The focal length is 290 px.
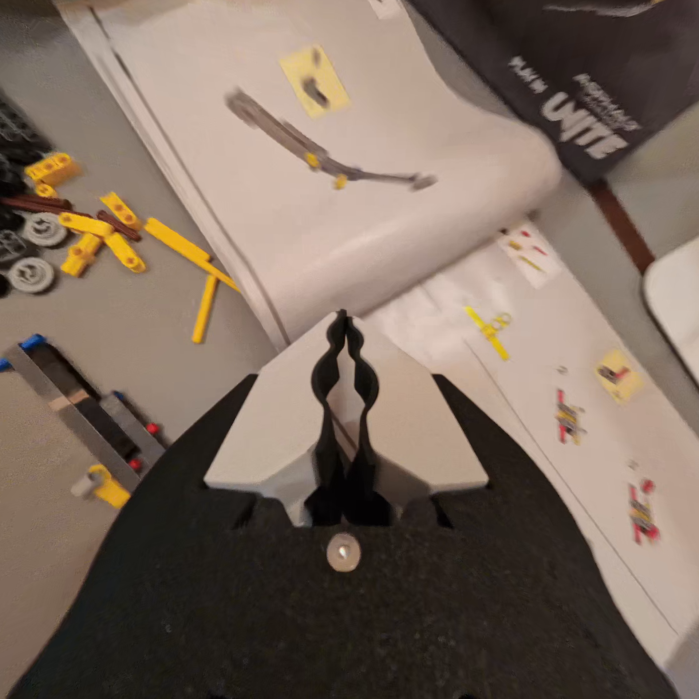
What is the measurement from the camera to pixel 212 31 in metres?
0.20

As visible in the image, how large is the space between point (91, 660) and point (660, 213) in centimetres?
36.3

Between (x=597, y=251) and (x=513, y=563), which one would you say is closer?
(x=513, y=563)

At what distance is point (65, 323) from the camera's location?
15.5 cm

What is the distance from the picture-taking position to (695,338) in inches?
8.12

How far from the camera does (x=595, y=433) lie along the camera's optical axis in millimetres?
183

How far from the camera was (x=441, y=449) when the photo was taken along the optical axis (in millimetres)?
72

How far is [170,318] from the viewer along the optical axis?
0.16 meters

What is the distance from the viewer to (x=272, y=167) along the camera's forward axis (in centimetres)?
18.0

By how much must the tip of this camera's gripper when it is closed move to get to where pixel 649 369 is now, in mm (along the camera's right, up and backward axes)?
(205, -29, -47)

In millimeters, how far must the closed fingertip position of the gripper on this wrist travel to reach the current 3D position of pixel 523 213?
139

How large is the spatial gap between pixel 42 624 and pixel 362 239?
0.777 ft

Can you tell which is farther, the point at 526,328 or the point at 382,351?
the point at 526,328

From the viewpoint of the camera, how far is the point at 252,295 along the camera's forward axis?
15.5 centimetres

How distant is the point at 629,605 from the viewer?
0.548ft

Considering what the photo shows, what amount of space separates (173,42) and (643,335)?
1.218 feet

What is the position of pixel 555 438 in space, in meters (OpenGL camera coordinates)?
(0.125, -0.054, -0.178)

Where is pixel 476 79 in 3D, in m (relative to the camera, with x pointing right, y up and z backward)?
(0.096, 0.205, -0.223)

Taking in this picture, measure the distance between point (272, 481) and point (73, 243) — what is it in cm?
18.9

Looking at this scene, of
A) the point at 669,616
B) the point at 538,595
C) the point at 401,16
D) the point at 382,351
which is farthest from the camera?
the point at 401,16

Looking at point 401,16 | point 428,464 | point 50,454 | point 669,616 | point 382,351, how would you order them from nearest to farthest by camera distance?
point 428,464 → point 382,351 → point 50,454 → point 669,616 → point 401,16

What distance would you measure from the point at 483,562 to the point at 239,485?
0.161ft

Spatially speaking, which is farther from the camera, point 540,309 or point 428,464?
point 540,309

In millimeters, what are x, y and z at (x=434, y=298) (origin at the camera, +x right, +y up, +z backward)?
(53, 32, -183)

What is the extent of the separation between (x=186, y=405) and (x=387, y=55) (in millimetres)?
267

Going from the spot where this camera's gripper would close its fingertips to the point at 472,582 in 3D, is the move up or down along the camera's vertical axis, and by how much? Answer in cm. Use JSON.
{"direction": "down", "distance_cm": 5.2}

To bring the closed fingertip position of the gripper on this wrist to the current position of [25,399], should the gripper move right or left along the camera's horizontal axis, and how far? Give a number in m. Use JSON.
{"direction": "left", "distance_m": 0.161}
